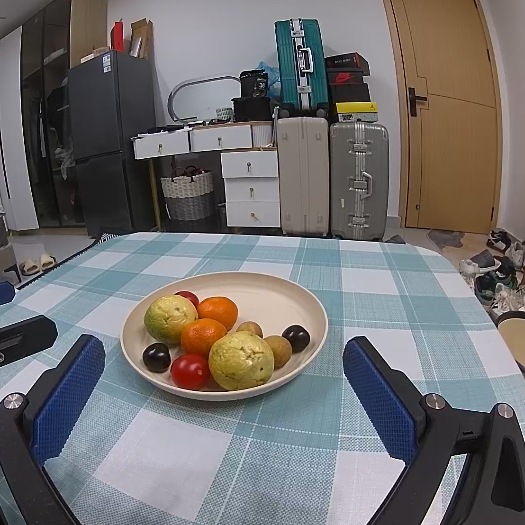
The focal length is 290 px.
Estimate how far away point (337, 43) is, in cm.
165.4
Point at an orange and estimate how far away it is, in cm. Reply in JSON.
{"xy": [219, 308], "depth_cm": 29.7}
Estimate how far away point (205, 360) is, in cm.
23.4
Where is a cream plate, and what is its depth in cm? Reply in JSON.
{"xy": [275, 302], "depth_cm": 34.8}
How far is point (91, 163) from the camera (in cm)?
208.7
